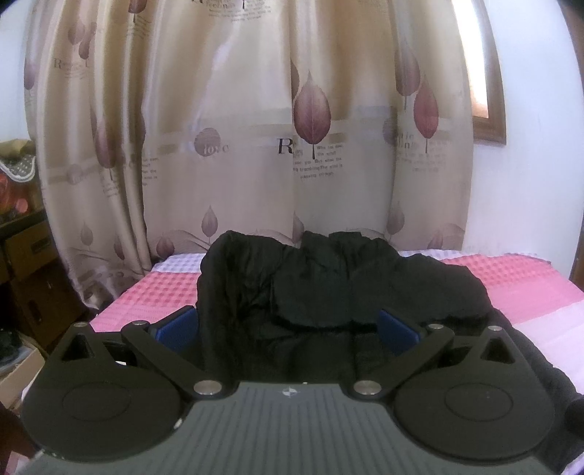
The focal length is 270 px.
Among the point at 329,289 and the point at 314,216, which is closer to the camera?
the point at 329,289

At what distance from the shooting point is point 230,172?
692mm

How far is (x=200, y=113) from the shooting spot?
63.4 centimetres

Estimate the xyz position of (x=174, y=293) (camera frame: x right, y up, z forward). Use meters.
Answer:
(-0.255, -0.110, 0.564)

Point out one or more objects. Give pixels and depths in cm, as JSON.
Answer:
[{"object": "pink-checked bed", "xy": [161, 292], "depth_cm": 56.7}, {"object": "beige leaf-print curtain", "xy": [256, 127], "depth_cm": 64.5}, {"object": "large black garment", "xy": [329, 285], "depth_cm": 50.9}]

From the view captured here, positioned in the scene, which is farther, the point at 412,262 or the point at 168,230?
the point at 168,230

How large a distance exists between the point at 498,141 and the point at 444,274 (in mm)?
454

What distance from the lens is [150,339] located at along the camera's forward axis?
3.15 inches

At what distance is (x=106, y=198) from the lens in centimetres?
65.3

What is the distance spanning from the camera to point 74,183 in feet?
2.366

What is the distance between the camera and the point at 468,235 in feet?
2.200

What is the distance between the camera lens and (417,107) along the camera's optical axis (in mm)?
534

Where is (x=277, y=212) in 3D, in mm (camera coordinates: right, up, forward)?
(-28, 84, 712)

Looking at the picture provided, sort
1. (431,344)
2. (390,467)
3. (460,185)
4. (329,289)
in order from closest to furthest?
(390,467)
(431,344)
(329,289)
(460,185)

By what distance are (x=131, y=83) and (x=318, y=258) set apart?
0.704 m

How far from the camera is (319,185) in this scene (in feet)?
2.134

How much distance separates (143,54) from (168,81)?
14.1 cm

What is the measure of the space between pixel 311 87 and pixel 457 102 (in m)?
0.391
